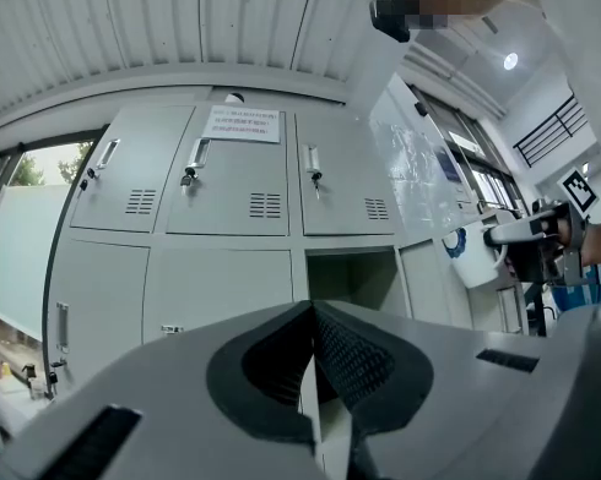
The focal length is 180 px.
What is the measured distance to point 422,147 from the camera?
0.72 m

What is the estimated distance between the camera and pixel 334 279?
0.81 m

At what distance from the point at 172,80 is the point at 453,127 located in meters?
4.52

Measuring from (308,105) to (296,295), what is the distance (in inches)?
56.37

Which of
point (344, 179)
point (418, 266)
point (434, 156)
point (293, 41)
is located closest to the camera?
point (418, 266)

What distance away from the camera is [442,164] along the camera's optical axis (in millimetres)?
1371

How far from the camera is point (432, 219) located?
57.6 centimetres

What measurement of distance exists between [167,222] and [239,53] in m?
1.52

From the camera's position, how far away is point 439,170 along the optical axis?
69.4 centimetres

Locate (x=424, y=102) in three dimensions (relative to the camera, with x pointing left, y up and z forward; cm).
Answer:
(-241.3, 259.5, 251.6)

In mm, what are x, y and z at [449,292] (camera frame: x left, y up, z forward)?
(-313, -121, 327)

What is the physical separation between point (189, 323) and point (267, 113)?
0.58m

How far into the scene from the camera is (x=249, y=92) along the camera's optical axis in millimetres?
1125

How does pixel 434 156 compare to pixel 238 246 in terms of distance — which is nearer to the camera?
pixel 238 246

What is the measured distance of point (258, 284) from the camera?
354 millimetres

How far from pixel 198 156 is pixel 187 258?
25.3cm

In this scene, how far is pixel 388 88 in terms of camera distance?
1672 mm

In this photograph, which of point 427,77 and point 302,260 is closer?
point 302,260

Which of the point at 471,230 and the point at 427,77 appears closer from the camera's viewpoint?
the point at 471,230

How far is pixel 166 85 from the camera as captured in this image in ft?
3.04

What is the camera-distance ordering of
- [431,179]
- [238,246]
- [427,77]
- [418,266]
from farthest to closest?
[427,77] > [431,179] > [418,266] > [238,246]

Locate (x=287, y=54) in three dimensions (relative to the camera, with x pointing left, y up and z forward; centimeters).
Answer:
(11.9, 142.4, 100.7)

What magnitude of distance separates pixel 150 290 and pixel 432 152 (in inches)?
45.86
